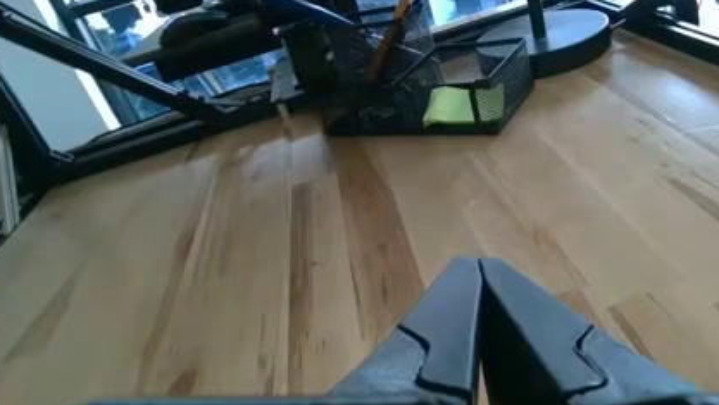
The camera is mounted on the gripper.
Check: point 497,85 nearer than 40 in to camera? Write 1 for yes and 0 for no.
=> 1
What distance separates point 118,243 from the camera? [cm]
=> The z-distance from the camera to point 118,243 is 54.5 cm.
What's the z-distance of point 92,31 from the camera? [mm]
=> Along the camera's viewing axis, point 92,31 is 3533 mm out.
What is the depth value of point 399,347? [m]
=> The z-distance from the camera to point 399,347 is 0.069 m.
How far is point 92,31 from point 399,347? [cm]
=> A string stretched from point 92,31 to point 399,347 would measure 395.6 cm.
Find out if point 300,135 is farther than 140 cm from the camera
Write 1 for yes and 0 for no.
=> 0
